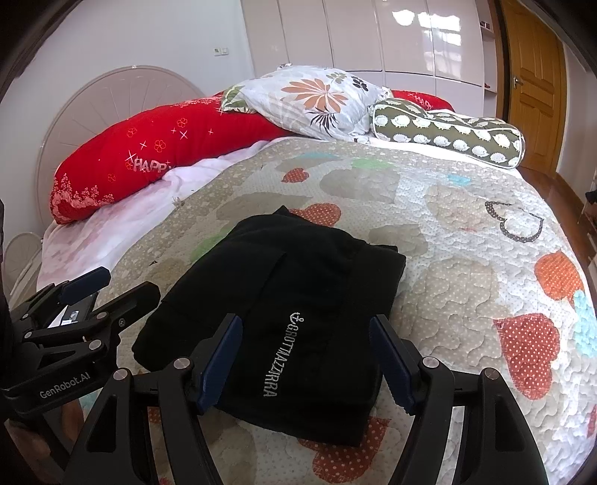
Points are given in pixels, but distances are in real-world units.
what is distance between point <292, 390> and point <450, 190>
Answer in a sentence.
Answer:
The actual distance between point <292, 390> and point <450, 190> is close to 35.3 cm.
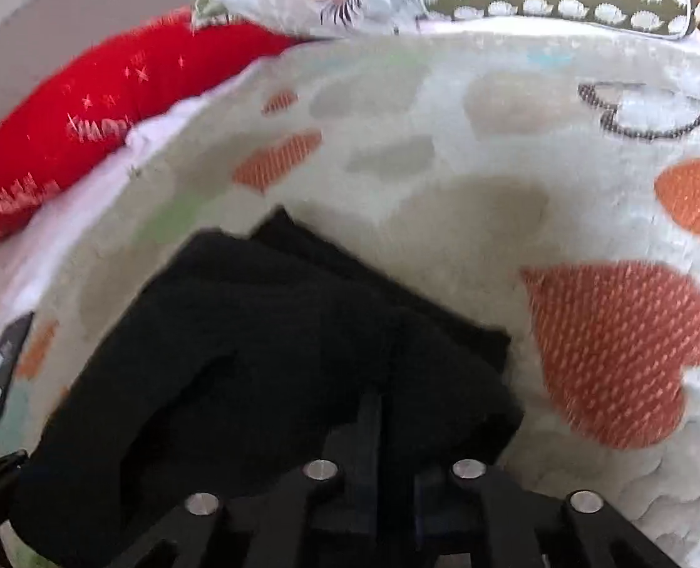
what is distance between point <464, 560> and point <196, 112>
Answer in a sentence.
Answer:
The actual distance between point <464, 560> and point <196, 112> is close to 62.2 cm.
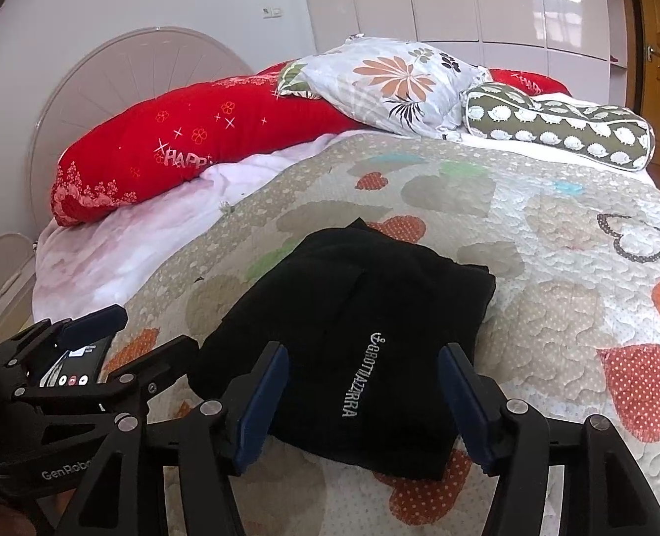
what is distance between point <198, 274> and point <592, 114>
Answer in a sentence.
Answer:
The actual distance between point <198, 274> and point <592, 114> is close to 75.6 cm.
